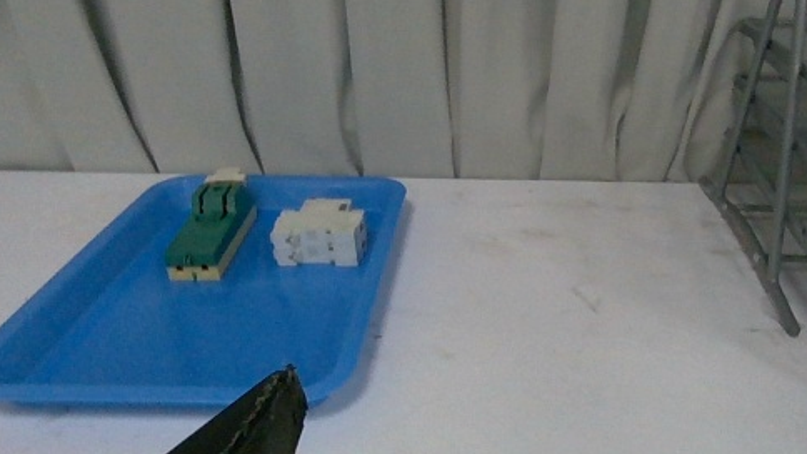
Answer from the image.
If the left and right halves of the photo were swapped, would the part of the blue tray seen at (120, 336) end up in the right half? Yes
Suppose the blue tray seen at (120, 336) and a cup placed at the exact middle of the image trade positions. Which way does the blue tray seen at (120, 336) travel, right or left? Right
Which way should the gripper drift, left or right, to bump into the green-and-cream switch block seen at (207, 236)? Left
